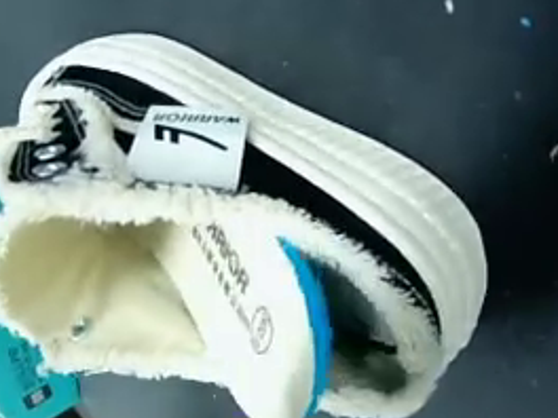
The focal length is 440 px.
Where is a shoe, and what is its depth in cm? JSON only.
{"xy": [315, 288], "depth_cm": 11.3}
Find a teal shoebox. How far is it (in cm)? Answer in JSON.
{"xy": [30, 395], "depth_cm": 59.8}
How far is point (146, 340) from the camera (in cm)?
16.4
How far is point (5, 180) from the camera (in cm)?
11.8
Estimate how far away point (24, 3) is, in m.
0.291
